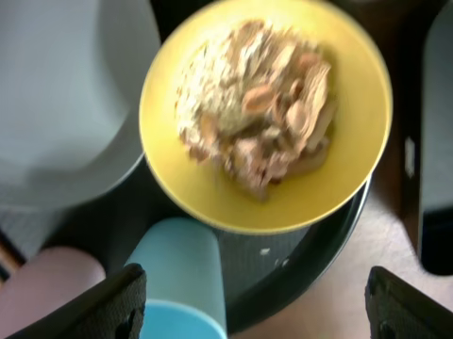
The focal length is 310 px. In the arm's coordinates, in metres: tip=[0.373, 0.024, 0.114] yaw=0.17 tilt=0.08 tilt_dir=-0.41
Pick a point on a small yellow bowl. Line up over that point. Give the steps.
Small yellow bowl: at (308, 197)
Going straight down, the gripper lands at: (244, 157)
Error right in the picture ≈ 0.040 m
Error up in the picture ≈ -0.029 m
Picture right, in the arm's axes = (cos(yaw), sin(yaw)) = (cos(0.17), sin(0.17)) = (0.986, 0.169)
Picture up, in the arm's axes = (-sin(yaw), cos(yaw)) = (-0.169, 0.986)
Move = error right × picture right + error up × picture up = 0.040 × (0.986, 0.169) + (-0.029) × (-0.169, 0.986) = (0.044, -0.022) m
New position = tip + move = (0.373, 0.024) + (0.044, -0.022) = (0.417, 0.002) m
Length of the move = √(0.044² + (-0.022)²) = 0.049 m
Lined up before moving (within 0.02 m)? 0.049 ≥ 0.02, so no
